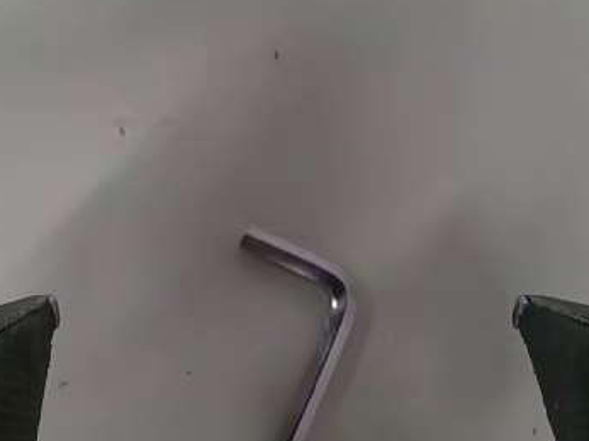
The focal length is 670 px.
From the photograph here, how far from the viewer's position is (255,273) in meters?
0.135

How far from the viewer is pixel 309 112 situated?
14.7cm

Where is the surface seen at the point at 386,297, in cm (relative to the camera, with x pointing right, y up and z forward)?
(1.8, -1.5, 13.5)

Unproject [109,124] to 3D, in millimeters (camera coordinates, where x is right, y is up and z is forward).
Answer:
(-40, 21, 142)

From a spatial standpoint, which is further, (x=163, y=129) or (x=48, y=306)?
(x=163, y=129)

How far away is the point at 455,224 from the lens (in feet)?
0.462

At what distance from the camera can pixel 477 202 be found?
0.468 feet

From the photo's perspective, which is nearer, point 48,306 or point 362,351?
point 48,306

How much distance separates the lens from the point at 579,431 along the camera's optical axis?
9.2 centimetres

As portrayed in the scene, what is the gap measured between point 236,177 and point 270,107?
1.7 centimetres

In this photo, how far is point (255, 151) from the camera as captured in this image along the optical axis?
14.3 centimetres

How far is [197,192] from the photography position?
0.457ft

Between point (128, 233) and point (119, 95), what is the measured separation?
3.1 cm

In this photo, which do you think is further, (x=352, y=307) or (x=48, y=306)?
(x=352, y=307)

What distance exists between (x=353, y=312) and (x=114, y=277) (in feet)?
0.158

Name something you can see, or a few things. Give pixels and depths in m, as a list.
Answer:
- key (296,407): 0.128 m

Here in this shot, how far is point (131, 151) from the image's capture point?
141 mm

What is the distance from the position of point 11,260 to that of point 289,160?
0.061 m
